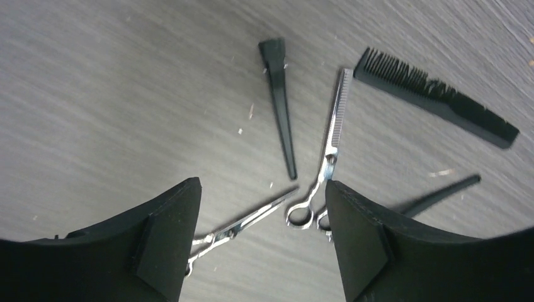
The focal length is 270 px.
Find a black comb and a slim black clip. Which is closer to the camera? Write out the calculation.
Black comb: at (383, 72), depth ~ 20.5 cm
Slim black clip: at (271, 46), depth ~ 18.5 cm
Compare the depths: 18.5 < 20.5
Closer: slim black clip
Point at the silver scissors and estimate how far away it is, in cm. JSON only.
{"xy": [303, 224], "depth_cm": 25.5}
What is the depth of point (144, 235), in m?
0.082
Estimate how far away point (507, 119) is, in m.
0.236
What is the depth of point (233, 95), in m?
0.200
